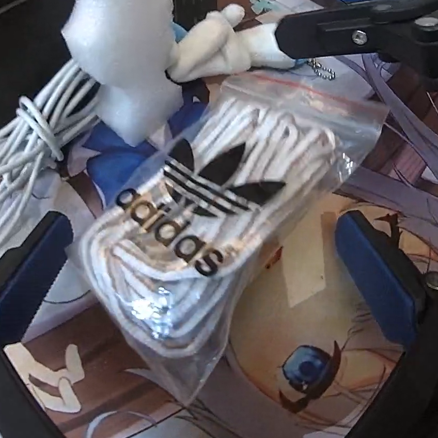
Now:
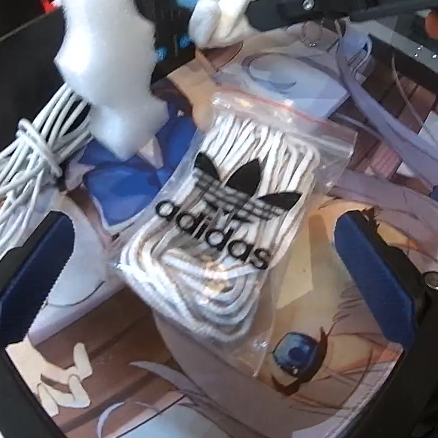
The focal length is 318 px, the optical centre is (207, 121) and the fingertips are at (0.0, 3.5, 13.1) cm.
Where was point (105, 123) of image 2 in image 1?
[114, 105]
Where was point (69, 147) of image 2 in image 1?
[73, 129]
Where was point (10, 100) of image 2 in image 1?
[12, 76]
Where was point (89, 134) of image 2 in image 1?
[96, 116]
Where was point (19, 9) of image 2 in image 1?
out of view
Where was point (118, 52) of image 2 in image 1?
[131, 27]
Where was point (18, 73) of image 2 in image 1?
[22, 47]
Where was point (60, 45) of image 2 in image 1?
[68, 16]
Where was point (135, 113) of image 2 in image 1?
[147, 95]
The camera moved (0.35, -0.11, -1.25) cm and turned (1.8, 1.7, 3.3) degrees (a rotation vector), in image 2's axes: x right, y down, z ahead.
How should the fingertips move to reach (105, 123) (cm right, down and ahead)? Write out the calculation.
Same point in image 1: (114, 105)
Lens distortion: small
Corrected for the turn = (114, 105) rotated by (-1.8, -1.7, -3.3) degrees = (103, 121)
Disparity in x = 103 - 105 = -2 px, too small to triangulate
Depth by eye ≈ 14.2 cm
Right of the camera = (x - centre x) × depth / focal length = (105 - 207) × 14.2 / 318 = -4.6 cm
Down from the camera = (y - centre y) × depth / focal length = (123 - 121) × 14.2 / 318 = 0.1 cm
Offset = (right, down, depth) - fingertips = (-4.6, 0.1, 14.2) - (0.0, 3.5, 13.1) = (-4.6, -3.4, 1.1) cm
Would the fingertips close on that exact spot? no
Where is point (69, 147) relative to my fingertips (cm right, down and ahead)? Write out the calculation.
Same point in image 1: (73, 129)
Lens distortion: too large to triangulate
Depth by eye ≈ 14.6 cm
Right of the camera ≈ -6.8 cm
Down from the camera ≈ 1.3 cm
Offset = (right, down, depth) - fingertips = (-6.8, 1.3, 14.6) - (0.0, 3.5, 13.1) = (-6.8, -2.2, 1.5) cm
Would the fingertips close on that exact spot? no
